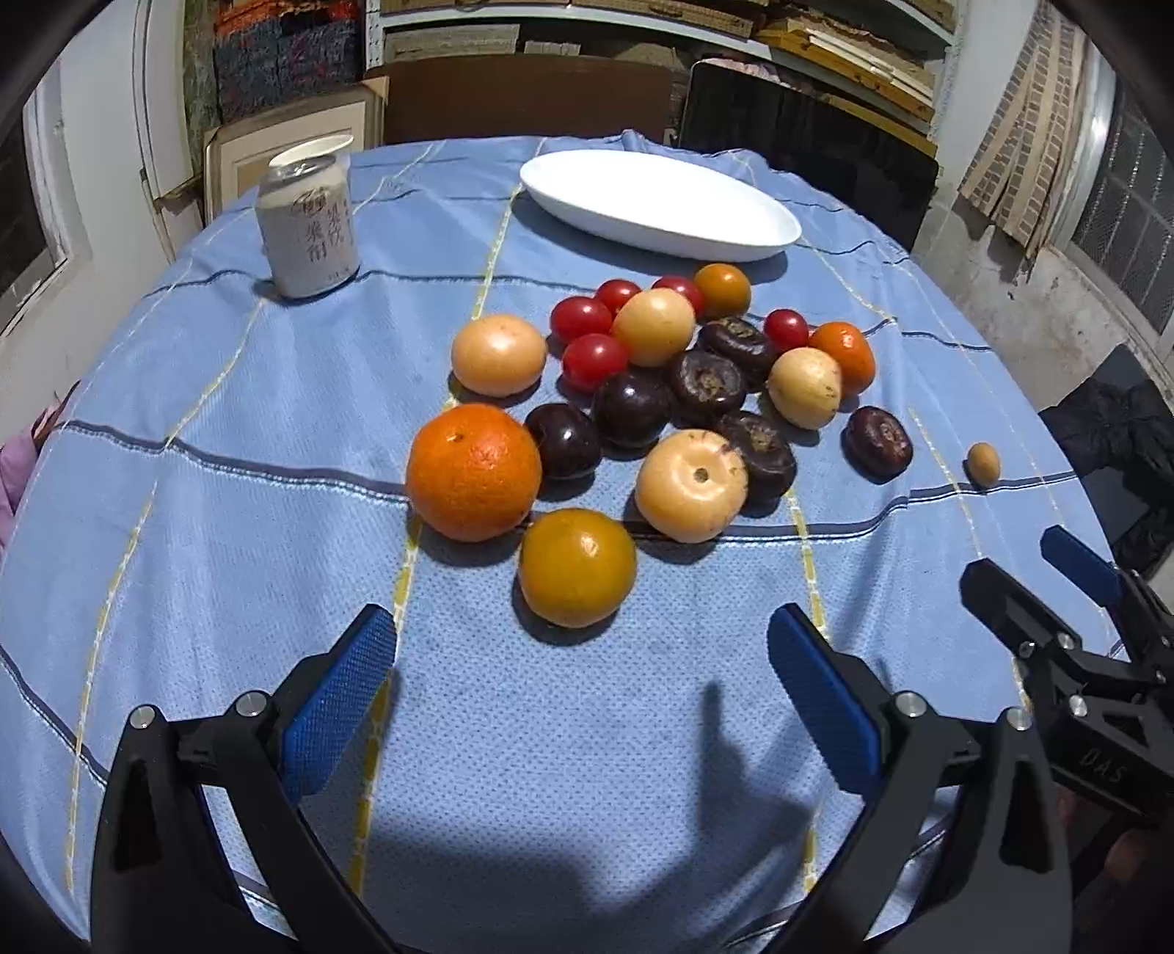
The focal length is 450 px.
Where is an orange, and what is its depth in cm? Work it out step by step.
Pixel: (475, 468)
Edge pixels: (409, 499), (536, 446)
Span in pixels = sqrt((536 - 409)**2 + (499 - 446)**2) = 138 px
Real span ~ 4.5 cm
Depth = focal length * real span / span in pixels = 450 * 4.5 / 138 = 14.7 cm
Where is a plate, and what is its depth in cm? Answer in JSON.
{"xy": [658, 203], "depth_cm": 37.7}
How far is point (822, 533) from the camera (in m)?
0.180
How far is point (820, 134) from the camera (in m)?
0.922
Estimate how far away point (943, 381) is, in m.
0.274
